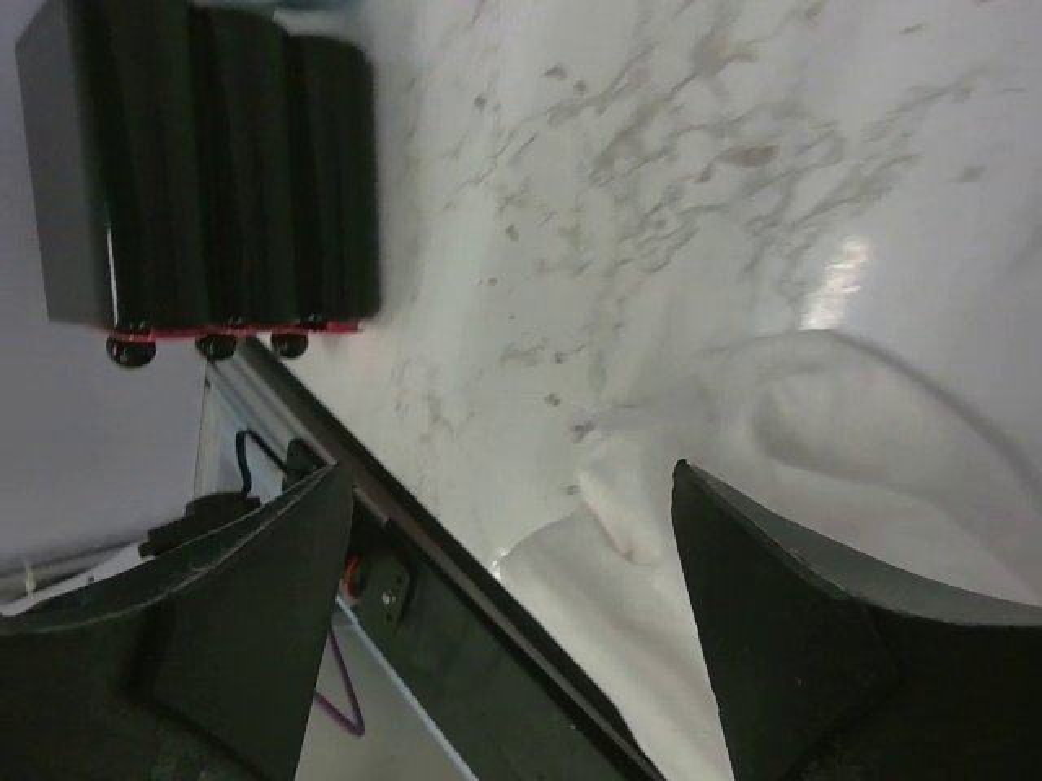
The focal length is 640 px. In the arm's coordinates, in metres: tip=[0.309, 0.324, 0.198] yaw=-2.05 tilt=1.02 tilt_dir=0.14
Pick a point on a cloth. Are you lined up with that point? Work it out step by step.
Cloth: pixel (808, 422)
Where the gripper would land if it went straight down: (791, 410)
Error right in the picture ≈ 0.005 m
Error up in the picture ≈ -0.005 m
Picture right, in the arm's axes = (cos(yaw), sin(yaw)) = (cos(-2.05), sin(-2.05)) = (-0.461, -0.887)
Picture up, in the arm's axes = (-sin(yaw), cos(yaw)) = (0.887, -0.461)
Move = error right * picture right + error up * picture up = 0.005 * (-0.461, -0.887) + (-0.005) * (0.887, -0.461) = (-0.007, -0.002) m
Target = tip + move = (0.309, 0.324) + (-0.007, -0.002) = (0.302, 0.322) m
Length of the move = sqrt((-0.007)^2 + (-0.002)^2) = 0.007 m
Lined up (within 0.02 m)? 0.007 < 0.02, so yes
